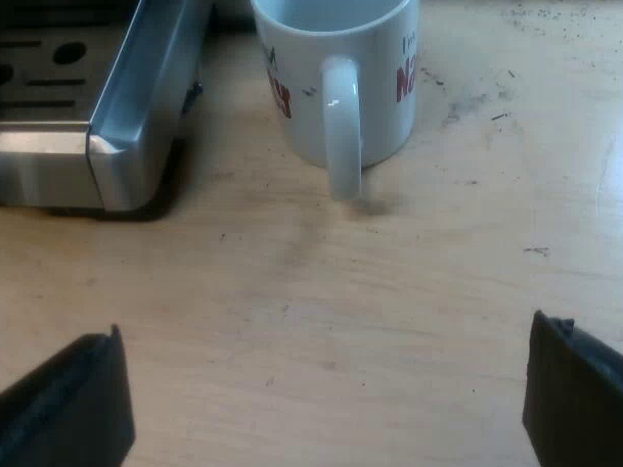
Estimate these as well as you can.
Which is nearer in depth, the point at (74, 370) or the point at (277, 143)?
the point at (74, 370)
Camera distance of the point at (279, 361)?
approx. 29.9cm
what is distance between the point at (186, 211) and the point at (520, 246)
approx. 18.4cm
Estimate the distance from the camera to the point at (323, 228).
approx. 34.1cm
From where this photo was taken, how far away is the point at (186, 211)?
approx. 35.9cm
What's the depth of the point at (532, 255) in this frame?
approx. 31.5cm
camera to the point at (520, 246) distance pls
approx. 31.9cm
